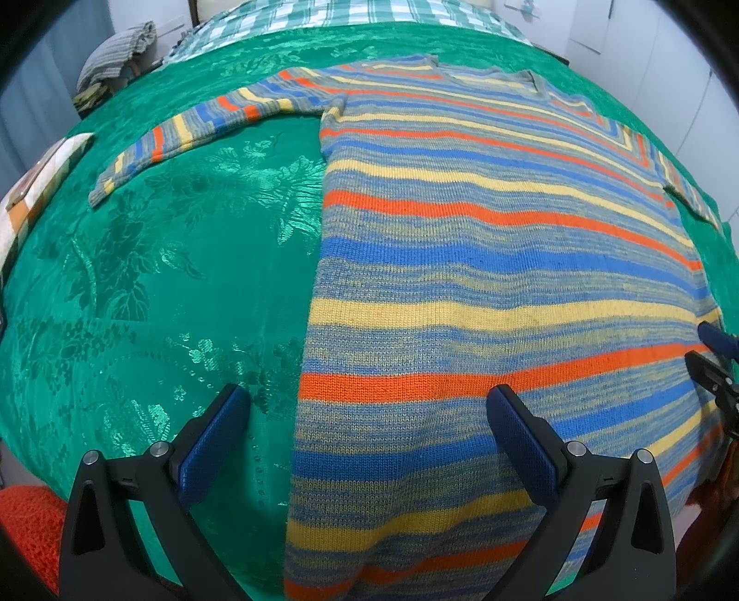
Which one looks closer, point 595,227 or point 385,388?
point 385,388

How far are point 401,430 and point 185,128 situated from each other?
306mm

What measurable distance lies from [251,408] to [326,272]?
6.0 centimetres

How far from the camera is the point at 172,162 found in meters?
0.167

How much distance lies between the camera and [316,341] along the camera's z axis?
0.100m

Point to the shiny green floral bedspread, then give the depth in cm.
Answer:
(153,287), 11.9 cm

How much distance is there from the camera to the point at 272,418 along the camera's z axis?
0.096 metres

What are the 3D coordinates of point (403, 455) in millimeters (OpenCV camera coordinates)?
(13, 49, 86)

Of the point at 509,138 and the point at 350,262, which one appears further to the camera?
the point at 509,138

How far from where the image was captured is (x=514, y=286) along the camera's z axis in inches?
4.38

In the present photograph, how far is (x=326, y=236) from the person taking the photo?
4.61 inches

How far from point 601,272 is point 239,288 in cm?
18.4

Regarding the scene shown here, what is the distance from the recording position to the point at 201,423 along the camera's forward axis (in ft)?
0.249

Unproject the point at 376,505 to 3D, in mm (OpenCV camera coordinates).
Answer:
(4, 66, 78)

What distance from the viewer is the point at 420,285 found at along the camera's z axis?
11.0 centimetres

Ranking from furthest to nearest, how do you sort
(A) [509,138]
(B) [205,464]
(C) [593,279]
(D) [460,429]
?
(A) [509,138], (C) [593,279], (D) [460,429], (B) [205,464]

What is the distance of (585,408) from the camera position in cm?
8.9

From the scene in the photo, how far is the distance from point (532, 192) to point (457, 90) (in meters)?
0.163
